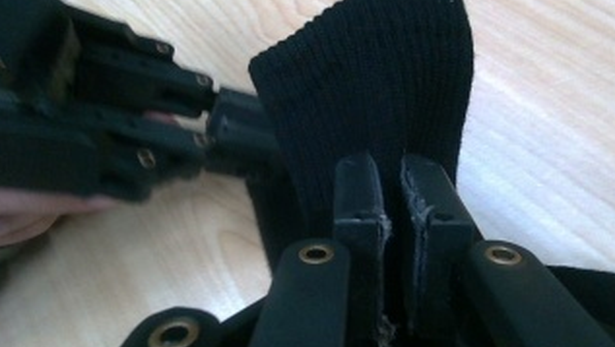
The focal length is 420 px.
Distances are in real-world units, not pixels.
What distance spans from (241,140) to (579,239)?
0.142 meters

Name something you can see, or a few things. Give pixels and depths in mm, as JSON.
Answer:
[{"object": "cloth", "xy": [379, 74], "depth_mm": 116}]

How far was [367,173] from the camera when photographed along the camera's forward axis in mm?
95

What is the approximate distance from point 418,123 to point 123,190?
104 mm

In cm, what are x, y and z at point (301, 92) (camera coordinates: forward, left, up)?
(11.7, 0.1, 2.3)

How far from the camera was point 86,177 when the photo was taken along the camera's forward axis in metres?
0.147

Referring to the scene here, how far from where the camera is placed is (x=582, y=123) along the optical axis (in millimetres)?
179

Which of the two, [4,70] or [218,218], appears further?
[218,218]

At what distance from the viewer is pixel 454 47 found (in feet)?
0.386

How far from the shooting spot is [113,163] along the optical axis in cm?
14.7

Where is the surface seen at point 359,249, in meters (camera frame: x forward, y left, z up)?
(0.078, -0.010, -0.014)

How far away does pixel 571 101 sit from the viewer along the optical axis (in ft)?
0.608

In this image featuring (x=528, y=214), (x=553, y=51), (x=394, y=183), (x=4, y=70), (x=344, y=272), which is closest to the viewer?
(x=344, y=272)

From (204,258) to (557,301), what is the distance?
0.171 m

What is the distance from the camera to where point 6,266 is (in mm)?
238

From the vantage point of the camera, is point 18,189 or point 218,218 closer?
point 18,189

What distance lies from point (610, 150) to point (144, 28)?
287mm

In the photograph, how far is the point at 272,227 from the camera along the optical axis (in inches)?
7.69
